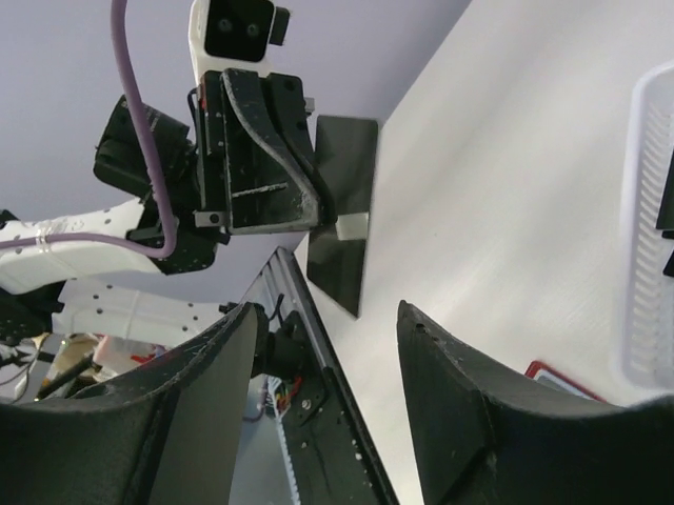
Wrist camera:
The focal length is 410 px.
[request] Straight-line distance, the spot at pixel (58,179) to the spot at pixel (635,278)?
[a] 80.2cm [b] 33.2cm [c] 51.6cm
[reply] a
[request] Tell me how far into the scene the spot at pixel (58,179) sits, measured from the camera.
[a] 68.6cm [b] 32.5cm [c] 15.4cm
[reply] a
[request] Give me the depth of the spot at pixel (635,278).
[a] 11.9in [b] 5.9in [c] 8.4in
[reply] a
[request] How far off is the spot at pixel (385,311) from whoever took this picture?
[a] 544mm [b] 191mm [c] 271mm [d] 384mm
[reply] a
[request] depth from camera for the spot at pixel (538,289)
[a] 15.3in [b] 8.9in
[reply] a
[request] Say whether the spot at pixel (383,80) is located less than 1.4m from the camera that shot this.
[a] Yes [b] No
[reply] a
